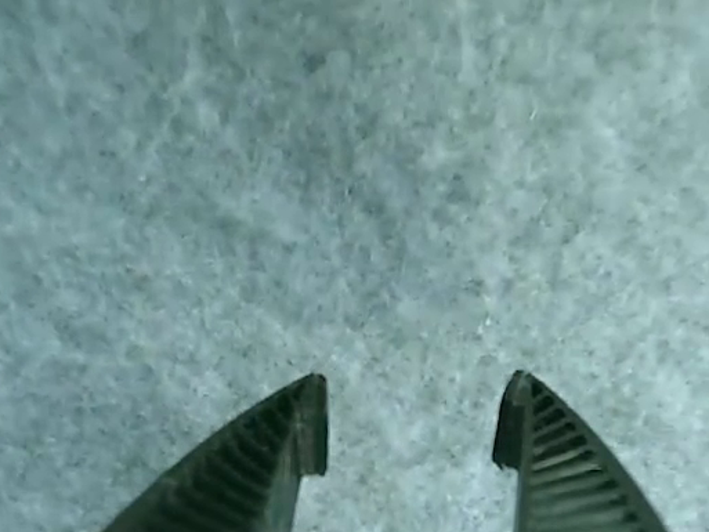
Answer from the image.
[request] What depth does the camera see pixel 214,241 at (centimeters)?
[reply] 14.1 cm
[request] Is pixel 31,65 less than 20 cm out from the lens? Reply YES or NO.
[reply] YES
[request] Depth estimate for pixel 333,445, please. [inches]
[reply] 5.7 in
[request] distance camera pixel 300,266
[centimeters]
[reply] 14.3 cm
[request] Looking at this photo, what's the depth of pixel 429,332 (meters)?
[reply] 0.146 m
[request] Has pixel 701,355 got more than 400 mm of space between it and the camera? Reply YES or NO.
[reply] NO
